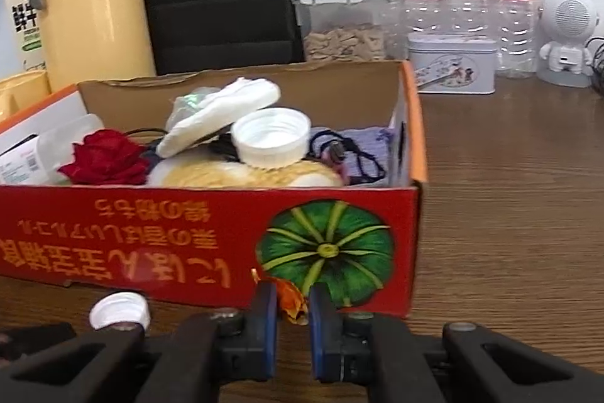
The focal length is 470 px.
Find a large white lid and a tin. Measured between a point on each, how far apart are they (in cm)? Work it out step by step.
Large white lid: pixel (269, 138), depth ≈ 23.7 cm
Tin: pixel (455, 64), depth ≈ 49.9 cm
Offset in the image plane ≈ 22.7 cm
Depth offset = 49.9 − 23.7 = 26.2 cm
Straight-line distance = √(offset in the image plane² + depth offset²) = √(22.7² + 26.2²) = 34.7 cm
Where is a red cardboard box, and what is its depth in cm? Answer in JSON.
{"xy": [166, 231], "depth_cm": 20.5}
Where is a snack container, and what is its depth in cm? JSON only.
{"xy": [347, 21], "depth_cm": 50.8}
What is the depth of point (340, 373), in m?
0.091
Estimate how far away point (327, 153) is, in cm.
25.6
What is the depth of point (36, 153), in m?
0.299
